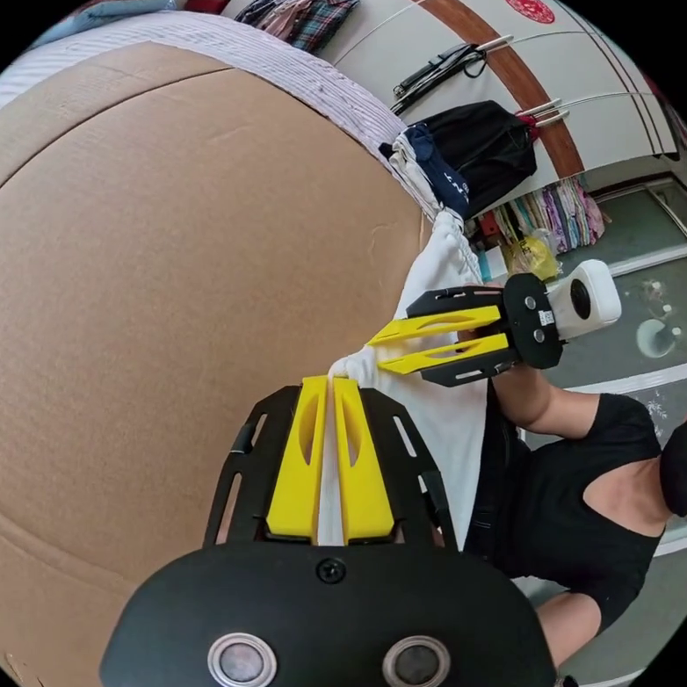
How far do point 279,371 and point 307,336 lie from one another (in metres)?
0.050

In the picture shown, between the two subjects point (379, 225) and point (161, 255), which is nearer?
point (161, 255)

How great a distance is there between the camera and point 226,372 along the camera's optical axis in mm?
194

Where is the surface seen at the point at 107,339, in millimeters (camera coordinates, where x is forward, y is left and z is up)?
(136, 179, 11)

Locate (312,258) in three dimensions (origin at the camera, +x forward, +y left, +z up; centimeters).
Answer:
(29.0, 3.6, 10.3)

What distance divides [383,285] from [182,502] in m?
0.358

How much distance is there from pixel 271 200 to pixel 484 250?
2628 millimetres

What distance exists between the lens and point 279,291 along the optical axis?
0.819ft

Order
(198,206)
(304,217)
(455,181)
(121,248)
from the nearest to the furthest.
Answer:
(121,248), (198,206), (304,217), (455,181)

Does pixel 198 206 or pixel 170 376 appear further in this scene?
pixel 198 206

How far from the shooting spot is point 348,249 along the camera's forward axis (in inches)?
13.29

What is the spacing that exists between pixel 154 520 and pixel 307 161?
49.3 cm

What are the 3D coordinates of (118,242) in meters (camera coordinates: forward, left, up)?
(0.153, 0.194, 0.100)

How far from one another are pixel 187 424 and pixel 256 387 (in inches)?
2.70

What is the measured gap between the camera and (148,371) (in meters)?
0.152

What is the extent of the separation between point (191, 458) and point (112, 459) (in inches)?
2.51

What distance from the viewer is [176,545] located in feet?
0.397

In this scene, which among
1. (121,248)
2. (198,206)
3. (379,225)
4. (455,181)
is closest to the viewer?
(121,248)

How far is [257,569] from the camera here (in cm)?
3.8

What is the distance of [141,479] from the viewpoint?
125 mm

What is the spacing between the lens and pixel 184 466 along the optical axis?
0.492 ft

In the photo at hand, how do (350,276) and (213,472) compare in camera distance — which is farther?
(350,276)

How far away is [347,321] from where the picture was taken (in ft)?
0.980
